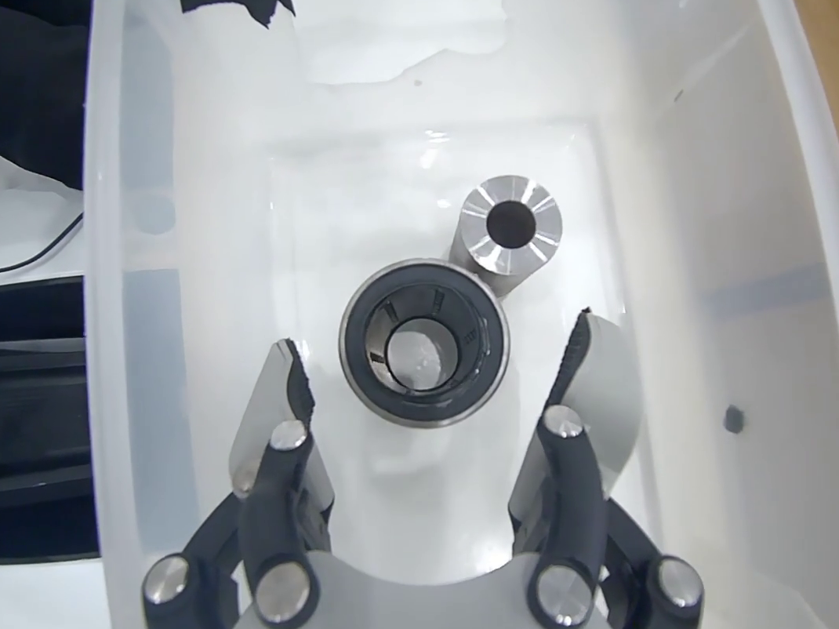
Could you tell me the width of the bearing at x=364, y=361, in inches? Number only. 2.0
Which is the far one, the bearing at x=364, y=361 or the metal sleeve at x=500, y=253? metal sleeve
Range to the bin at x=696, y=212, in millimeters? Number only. 139
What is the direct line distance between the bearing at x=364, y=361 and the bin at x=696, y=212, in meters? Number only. 0.136
